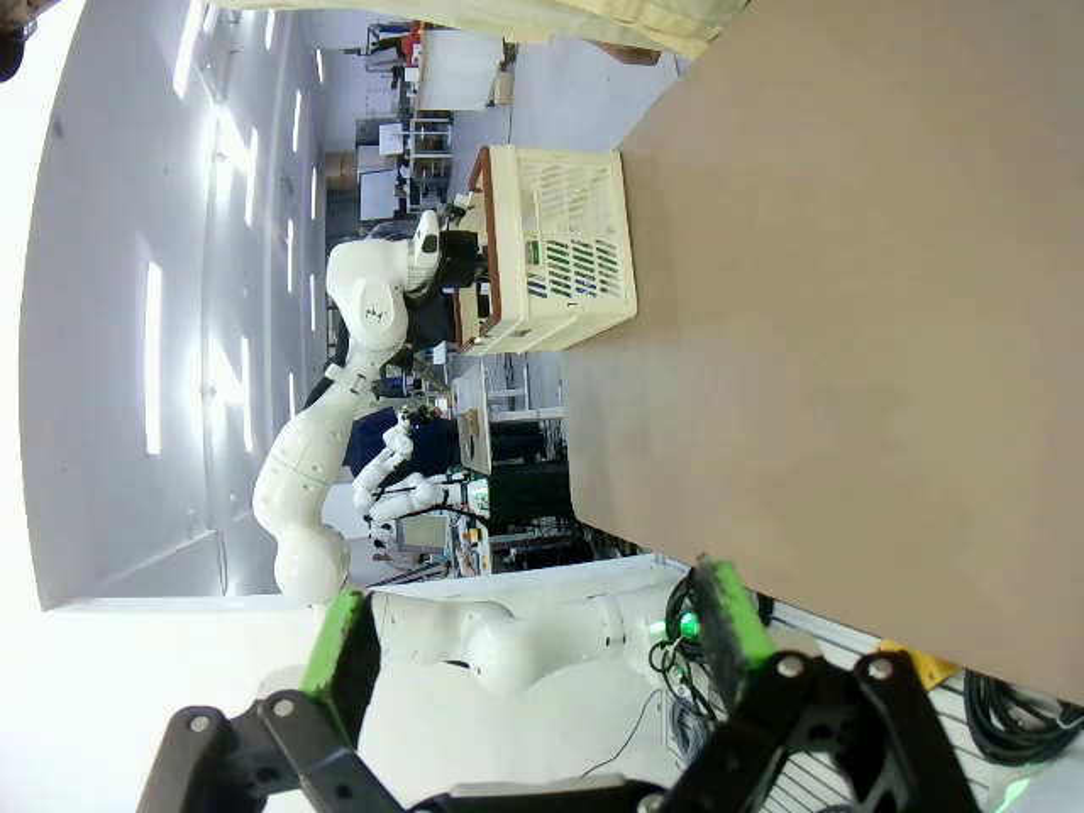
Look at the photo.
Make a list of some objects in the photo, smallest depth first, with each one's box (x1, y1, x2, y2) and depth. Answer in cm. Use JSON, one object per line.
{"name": "yellow plastic object", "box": [877, 639, 960, 691], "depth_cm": 44.2}
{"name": "cream plastic crate", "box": [456, 146, 637, 354], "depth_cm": 80.0}
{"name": "cardboard box", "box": [493, 71, 513, 105], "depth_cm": 453.1}
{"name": "cardboard box", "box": [325, 151, 357, 191], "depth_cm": 525.3}

